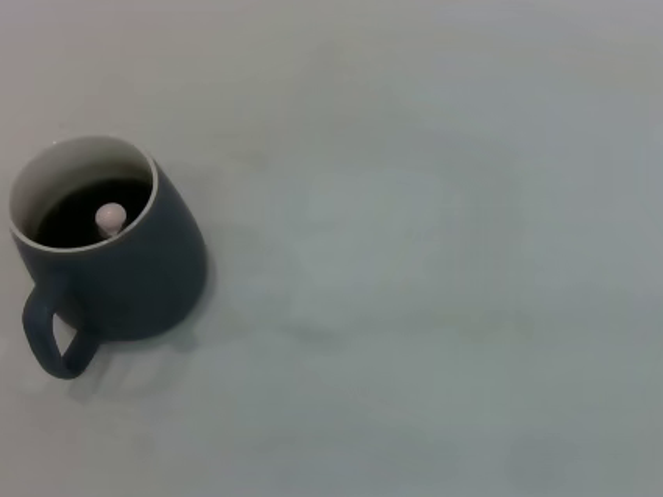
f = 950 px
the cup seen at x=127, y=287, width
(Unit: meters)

0.090m.

